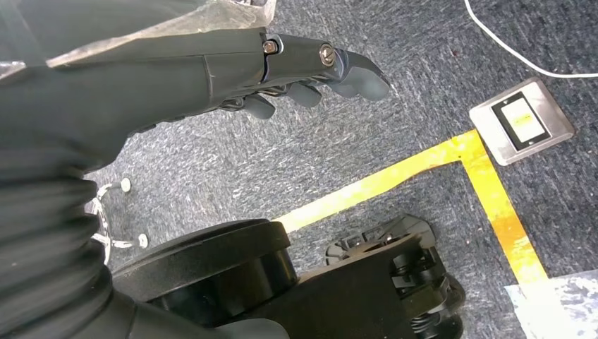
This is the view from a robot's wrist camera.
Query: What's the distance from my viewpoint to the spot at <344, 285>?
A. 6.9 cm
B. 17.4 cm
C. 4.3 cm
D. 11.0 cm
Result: B. 17.4 cm
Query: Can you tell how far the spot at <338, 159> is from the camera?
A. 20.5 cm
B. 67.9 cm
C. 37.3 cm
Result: B. 67.9 cm
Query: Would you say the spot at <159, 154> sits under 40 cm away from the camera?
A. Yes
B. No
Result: B. No
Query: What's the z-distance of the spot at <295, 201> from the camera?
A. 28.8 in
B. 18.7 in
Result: A. 28.8 in
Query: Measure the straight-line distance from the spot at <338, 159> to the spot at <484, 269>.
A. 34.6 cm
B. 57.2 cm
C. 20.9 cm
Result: A. 34.6 cm
